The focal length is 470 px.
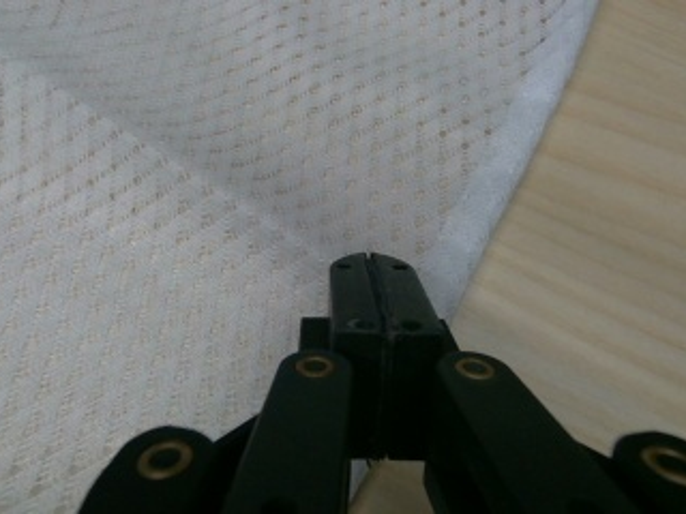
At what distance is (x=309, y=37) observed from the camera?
0.164m

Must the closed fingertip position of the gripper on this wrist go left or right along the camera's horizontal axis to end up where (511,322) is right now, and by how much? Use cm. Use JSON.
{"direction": "right", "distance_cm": 4.5}

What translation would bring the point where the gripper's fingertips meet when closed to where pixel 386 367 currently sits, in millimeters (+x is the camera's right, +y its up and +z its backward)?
(4, -12, 36)

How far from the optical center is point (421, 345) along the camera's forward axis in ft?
0.248

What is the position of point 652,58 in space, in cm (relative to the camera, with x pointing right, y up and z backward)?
(10.7, 6.9, -16.6)

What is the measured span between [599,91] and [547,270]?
0.069 meters

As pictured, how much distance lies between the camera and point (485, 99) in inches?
6.36

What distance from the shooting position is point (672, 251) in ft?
0.471

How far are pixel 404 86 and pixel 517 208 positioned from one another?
5.7 centimetres

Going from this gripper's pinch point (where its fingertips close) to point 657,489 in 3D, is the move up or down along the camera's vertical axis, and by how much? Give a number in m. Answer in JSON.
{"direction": "down", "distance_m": 0.020}

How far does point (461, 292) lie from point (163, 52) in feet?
0.419

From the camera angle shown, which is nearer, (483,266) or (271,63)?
(483,266)

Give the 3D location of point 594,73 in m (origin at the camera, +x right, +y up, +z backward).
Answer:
(0.087, 0.063, -0.164)

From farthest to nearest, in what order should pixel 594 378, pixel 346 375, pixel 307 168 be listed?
pixel 307 168, pixel 594 378, pixel 346 375

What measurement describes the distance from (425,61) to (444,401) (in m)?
0.135

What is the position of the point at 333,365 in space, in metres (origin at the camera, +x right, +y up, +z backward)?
(-0.002, -0.016, -0.071)

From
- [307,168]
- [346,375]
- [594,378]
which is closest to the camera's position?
[346,375]

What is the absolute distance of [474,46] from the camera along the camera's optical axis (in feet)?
0.552

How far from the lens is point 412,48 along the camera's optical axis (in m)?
0.168

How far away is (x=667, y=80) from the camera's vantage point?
0.163m

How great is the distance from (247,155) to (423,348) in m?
0.101

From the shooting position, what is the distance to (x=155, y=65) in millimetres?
158

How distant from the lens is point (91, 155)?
14.6 cm

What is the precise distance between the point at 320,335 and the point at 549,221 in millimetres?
95

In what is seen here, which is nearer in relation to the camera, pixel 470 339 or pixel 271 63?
pixel 470 339

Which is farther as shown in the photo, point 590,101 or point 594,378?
point 590,101

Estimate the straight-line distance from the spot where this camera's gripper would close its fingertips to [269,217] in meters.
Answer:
0.049
